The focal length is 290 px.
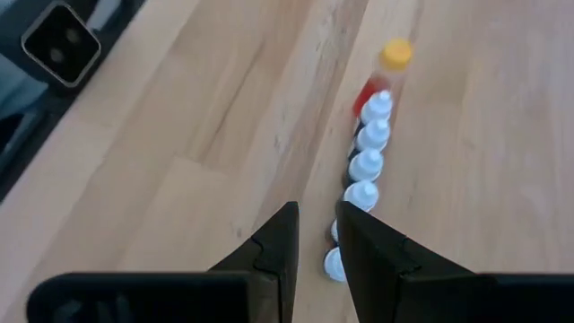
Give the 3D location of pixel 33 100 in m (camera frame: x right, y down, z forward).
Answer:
(-0.186, -0.045, 0.211)

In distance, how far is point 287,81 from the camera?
0.226 meters

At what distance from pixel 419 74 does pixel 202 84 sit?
17.1 centimetres

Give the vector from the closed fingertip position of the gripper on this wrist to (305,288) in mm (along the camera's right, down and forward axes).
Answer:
(0, 57, 66)

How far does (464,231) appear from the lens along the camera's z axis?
189mm

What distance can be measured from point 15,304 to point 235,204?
0.450ft

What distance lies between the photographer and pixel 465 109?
0.221 m

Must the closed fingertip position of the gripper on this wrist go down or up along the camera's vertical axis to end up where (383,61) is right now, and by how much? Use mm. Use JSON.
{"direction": "up", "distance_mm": 76}

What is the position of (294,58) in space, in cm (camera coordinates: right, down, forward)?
(0.5, -8.4, 23.4)

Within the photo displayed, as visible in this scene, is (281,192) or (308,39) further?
(308,39)

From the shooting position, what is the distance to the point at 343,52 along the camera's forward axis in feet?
0.778

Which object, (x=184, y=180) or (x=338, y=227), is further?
(x=184, y=180)

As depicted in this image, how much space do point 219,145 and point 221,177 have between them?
2.3cm

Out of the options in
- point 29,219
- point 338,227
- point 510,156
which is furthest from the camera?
point 510,156

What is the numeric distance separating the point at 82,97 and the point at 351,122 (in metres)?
0.202

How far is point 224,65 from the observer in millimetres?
230

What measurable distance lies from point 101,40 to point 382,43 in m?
0.229

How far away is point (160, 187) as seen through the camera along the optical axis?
0.195m

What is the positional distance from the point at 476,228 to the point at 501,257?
0.071 feet

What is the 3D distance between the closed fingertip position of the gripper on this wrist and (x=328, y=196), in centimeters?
8.8

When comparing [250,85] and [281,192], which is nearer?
[281,192]

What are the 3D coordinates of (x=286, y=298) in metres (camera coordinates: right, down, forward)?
(0.000, 0.033, 0.070)

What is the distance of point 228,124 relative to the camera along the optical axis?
0.213 m

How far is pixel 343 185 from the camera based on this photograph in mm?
198

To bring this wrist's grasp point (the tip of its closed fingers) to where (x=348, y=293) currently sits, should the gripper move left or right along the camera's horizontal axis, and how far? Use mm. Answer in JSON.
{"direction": "right", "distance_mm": 26}

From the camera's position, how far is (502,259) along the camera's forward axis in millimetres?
183

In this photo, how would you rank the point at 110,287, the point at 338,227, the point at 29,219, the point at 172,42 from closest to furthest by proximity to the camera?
the point at 110,287 → the point at 338,227 → the point at 29,219 → the point at 172,42
